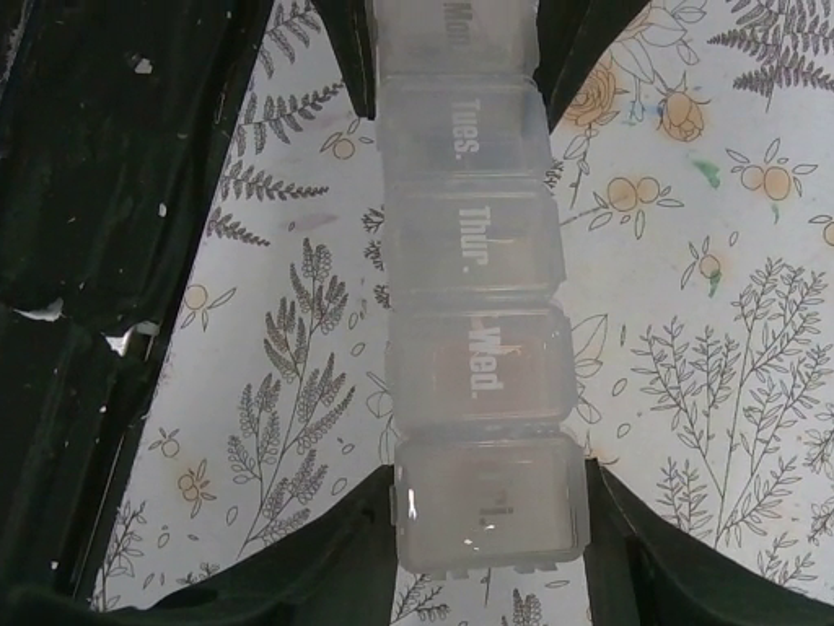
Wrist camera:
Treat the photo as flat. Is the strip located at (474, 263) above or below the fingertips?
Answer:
Above.
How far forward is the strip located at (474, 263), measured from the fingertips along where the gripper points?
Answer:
About 4 centimetres.
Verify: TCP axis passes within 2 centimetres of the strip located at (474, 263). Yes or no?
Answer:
No.
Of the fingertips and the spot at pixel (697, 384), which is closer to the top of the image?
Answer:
The spot at pixel (697, 384).
